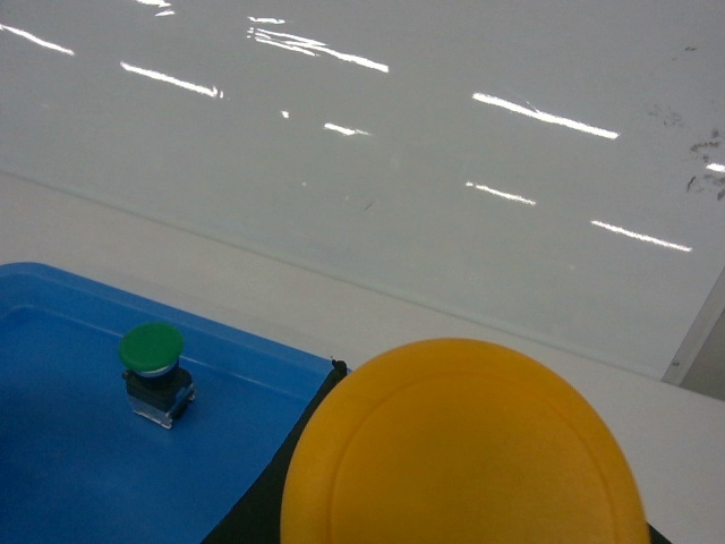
### Estimate the distance from the camera to the spot at pixel x=50, y=211.
About 479 mm

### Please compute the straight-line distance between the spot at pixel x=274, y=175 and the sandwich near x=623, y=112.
Sandwich not found

### Estimate how far from the lens the spot at pixel x=445, y=177 is.
About 452 mm

### Which would the camera see as farther away: the spot at pixel x=511, y=190 or the yellow button near x=465, y=448?
The spot at pixel x=511, y=190

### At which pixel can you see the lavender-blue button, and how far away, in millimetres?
No lavender-blue button in this image

